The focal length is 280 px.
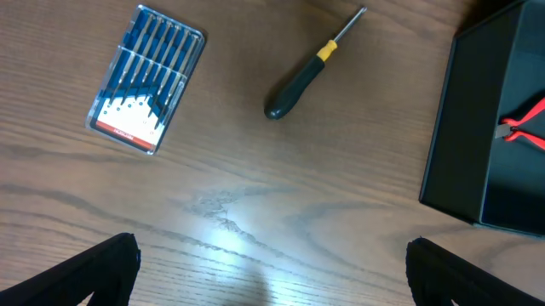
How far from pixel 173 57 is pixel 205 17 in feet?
0.174

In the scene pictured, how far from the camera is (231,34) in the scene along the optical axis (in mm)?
281

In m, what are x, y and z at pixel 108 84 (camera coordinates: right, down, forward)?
(-0.165, -0.069, 0.273)

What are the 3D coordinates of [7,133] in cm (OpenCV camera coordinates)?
(-27.0, -2.1, 27.6)

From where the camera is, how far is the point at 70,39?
0.904 feet

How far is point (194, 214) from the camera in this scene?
11.25 inches

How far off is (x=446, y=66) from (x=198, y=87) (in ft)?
0.854

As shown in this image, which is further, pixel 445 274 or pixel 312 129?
pixel 312 129

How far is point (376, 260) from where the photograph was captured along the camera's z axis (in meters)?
0.294

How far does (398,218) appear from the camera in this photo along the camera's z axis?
293 mm

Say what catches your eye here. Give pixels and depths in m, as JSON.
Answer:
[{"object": "yellow-collared screwdriver", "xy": [311, 65], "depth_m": 0.269}]

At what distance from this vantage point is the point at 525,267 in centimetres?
30.0

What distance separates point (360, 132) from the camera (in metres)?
0.289

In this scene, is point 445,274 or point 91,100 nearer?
point 445,274

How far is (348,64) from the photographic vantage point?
11.27 inches

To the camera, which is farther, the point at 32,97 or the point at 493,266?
the point at 493,266

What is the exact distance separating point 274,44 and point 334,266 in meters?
0.240

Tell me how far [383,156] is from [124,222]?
0.278m
